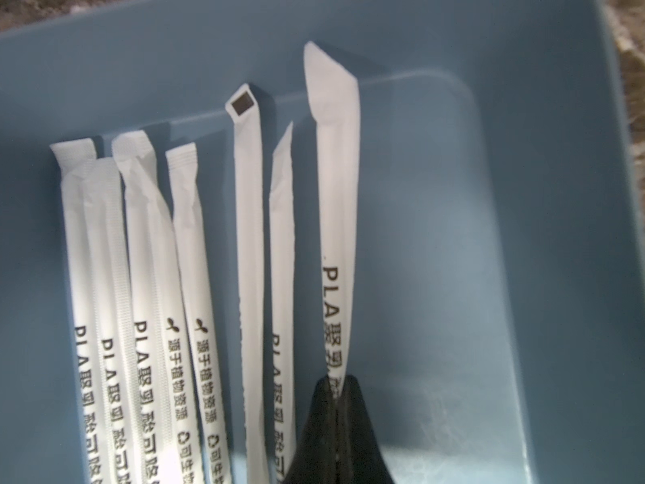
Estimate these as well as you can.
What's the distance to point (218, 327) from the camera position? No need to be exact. 11 centimeters
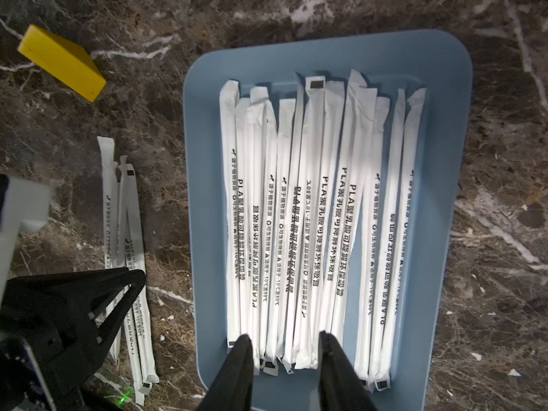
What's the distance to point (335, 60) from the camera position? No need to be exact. 16 centimeters
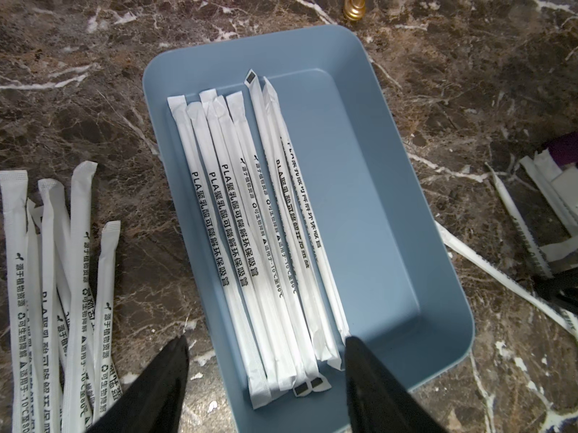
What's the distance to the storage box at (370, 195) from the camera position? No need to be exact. 24 centimeters
